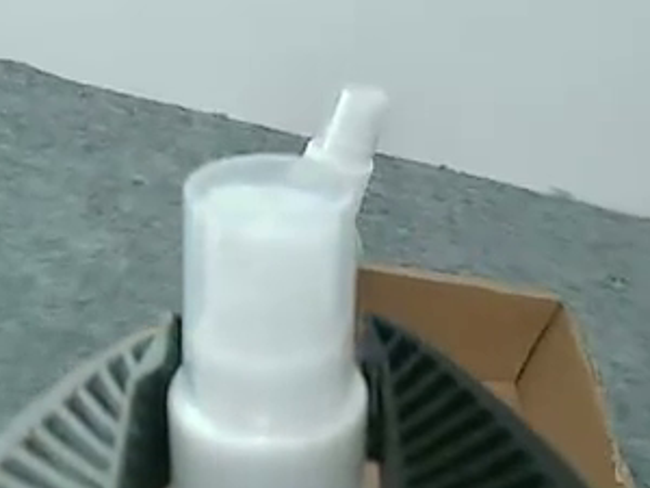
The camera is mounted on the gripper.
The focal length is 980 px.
<question>How far is pixel (622, 439) from where the picture was taken (inches)?</question>
<answer>Approximately 16.9 inches.</answer>
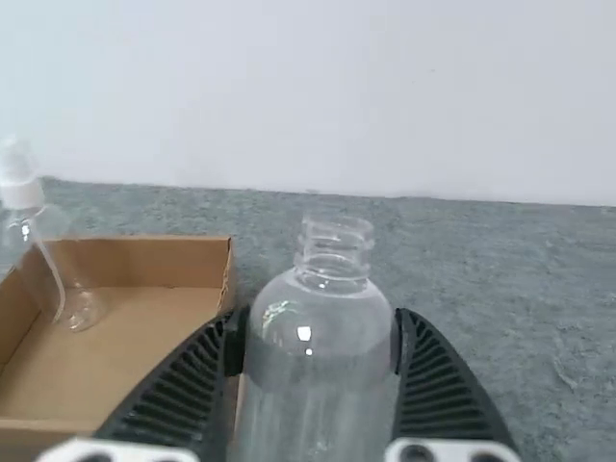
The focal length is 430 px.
<question>How far is pixel (435, 246) from where the picture was taken (inches)?</question>
<answer>Approximately 16.3 inches.</answer>
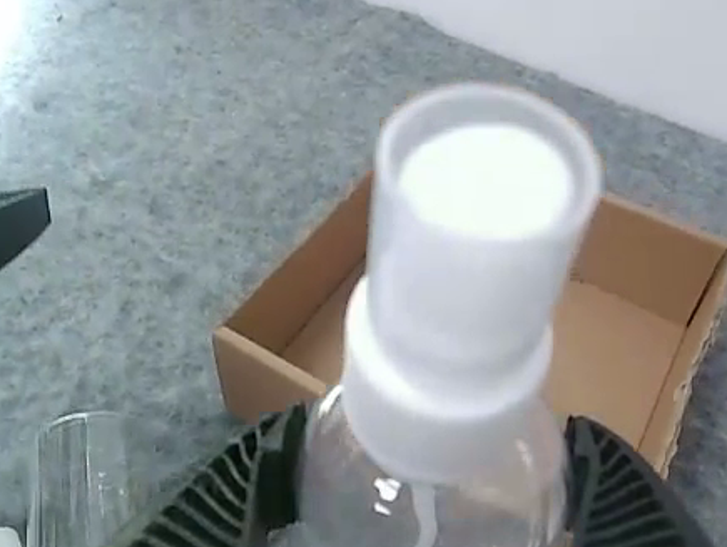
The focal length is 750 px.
<question>How far is the open-topped cardboard box at (644, 313) from where the picture was taken (inches)?</question>
<answer>Approximately 13.6 inches.</answer>
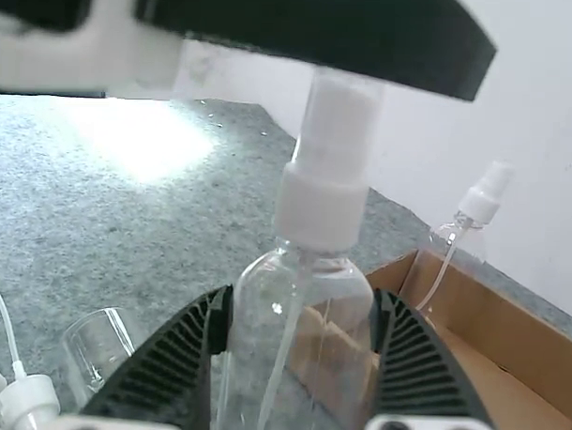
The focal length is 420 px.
<question>How far is the bottle at (305, 260) from where the picture was taken (inches)?</question>
<answer>Approximately 4.5 inches.</answer>
